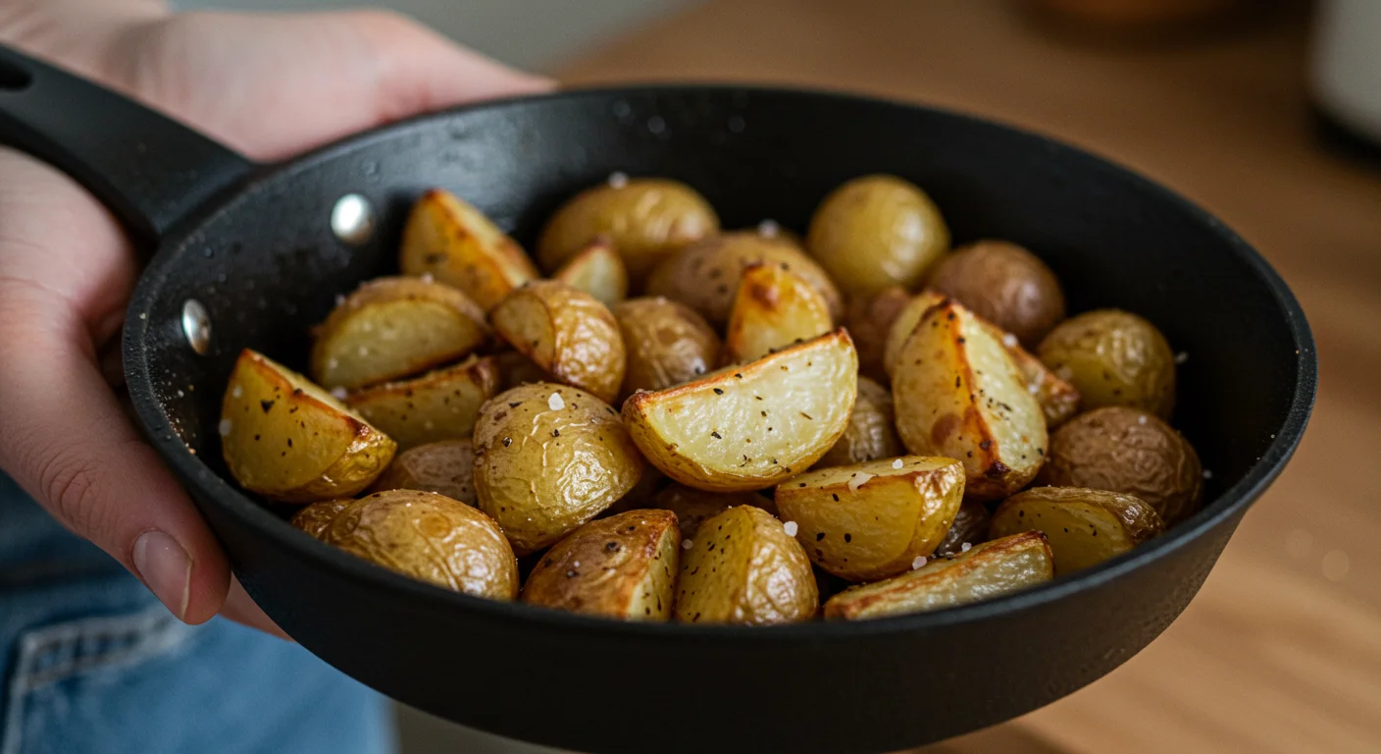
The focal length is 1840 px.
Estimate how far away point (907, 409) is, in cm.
43.6
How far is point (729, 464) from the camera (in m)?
0.408
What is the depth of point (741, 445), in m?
0.410
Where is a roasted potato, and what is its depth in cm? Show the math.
Pixel: (951, 581)
Edge pixels: (825, 615), (1051, 557)
Size in pixels = sqrt((1051 - 825)**2 + (615 - 557)**2) = 233 px
True size ~ 4.8 cm
Distance = focal length * true size / size in pixels = 1840 * 4.8 / 233 = 37.9 cm
